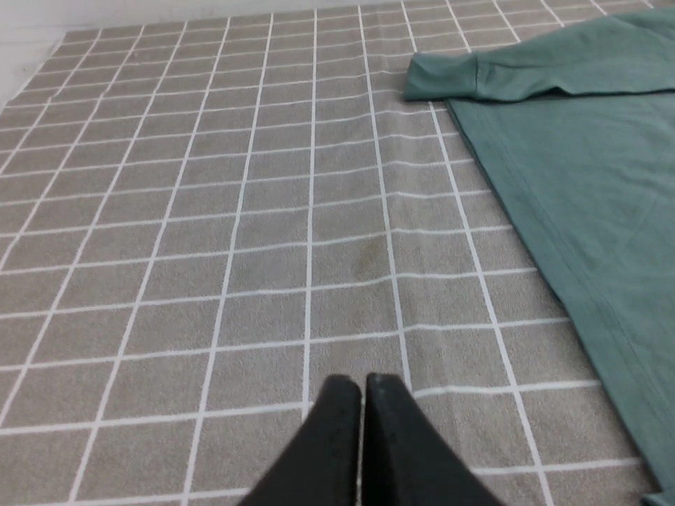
farther from lens, point (671,475) or point (391,319)	Point (391,319).
point (45,207) camera distance	0.444 m.
farther item, point (610,137) vs point (503,260)	Point (610,137).
